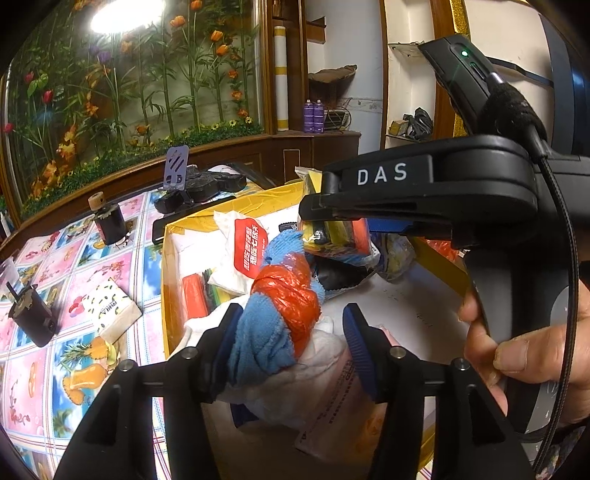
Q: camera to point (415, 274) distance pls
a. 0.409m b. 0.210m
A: b.
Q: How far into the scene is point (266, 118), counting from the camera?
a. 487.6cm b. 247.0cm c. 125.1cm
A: c.
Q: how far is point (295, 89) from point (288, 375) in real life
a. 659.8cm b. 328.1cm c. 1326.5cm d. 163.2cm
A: d.
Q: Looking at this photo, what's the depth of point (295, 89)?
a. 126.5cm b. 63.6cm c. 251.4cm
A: a.
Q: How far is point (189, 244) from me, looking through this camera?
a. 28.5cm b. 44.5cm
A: a.
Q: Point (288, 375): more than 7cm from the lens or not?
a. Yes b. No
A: a.
